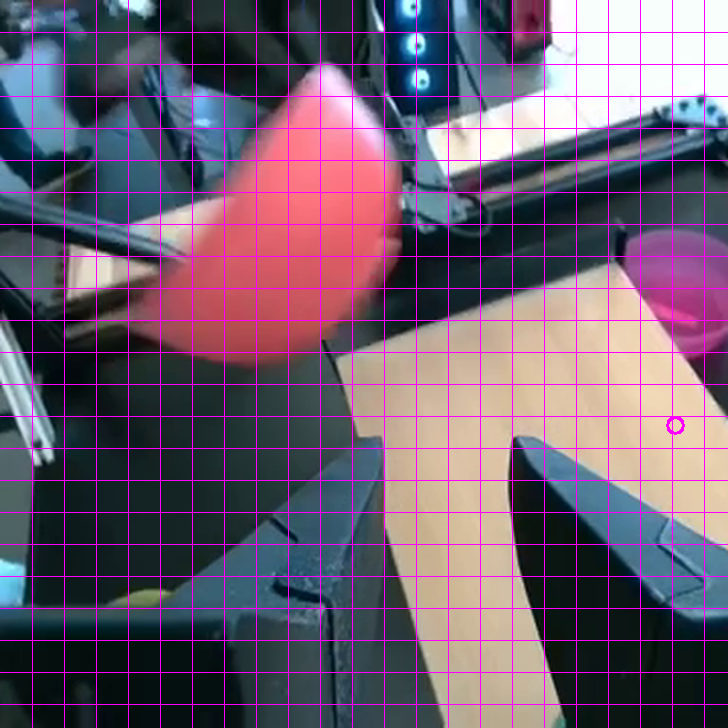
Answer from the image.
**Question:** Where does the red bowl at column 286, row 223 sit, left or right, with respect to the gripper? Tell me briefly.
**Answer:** Left, as far as I can tell.

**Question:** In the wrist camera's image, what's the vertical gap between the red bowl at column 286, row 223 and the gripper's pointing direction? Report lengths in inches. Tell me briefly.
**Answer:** The red bowl at column 286, row 223 is 0.7 inches up.

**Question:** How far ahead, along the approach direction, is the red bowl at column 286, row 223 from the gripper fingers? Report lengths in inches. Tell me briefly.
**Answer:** 6.0 inches along the approach axis.

